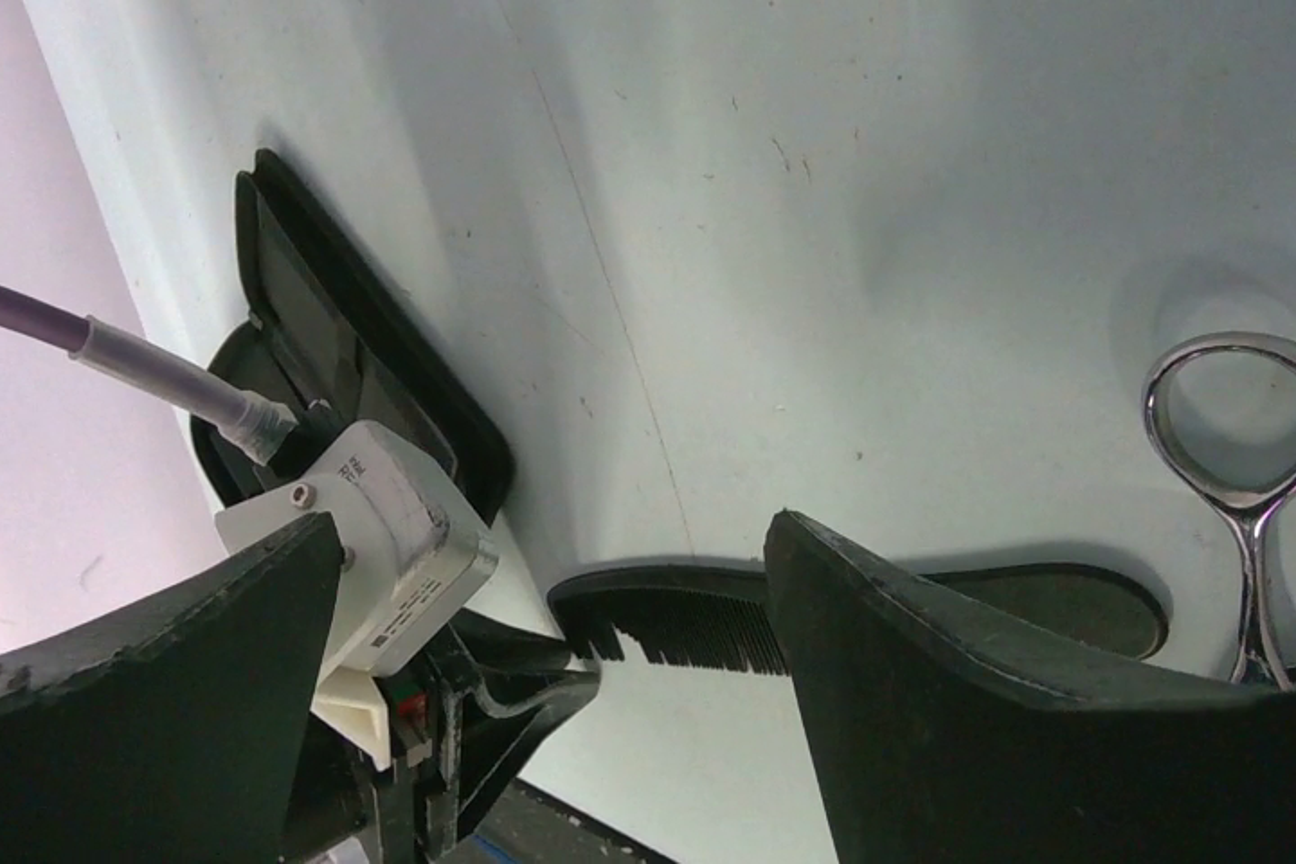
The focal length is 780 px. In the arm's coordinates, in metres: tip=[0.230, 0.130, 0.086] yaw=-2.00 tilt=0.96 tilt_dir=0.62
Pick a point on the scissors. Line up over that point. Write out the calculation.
Scissors: at (1248, 504)
Going straight down, the gripper lands at: (788, 422)
Gap right in the image: about 0.086 m
Gap up in the image: about 0.019 m (measured in the arm's xy plane; from this camera angle, the point appears below the landing spot)
Image right, in the arm's axes = (cos(yaw), sin(yaw)) = (cos(-2.00), sin(-2.00)) = (-0.416, -0.909)
Image up, in the arm's axes = (-sin(yaw), cos(yaw)) = (0.909, -0.416)
Move = gap right * image right + gap up * image up = 0.086 * (-0.416, -0.909) + 0.019 * (0.909, -0.416) = (-0.019, -0.086) m
Goal = tip + move = (0.230, 0.130) + (-0.019, -0.086) = (0.211, 0.044) m
Length of the move = sqrt((-0.019)^2 + (-0.086)^2) = 0.088 m
Already lined up (within 0.02 m)? 0.088 >= 0.02, so no
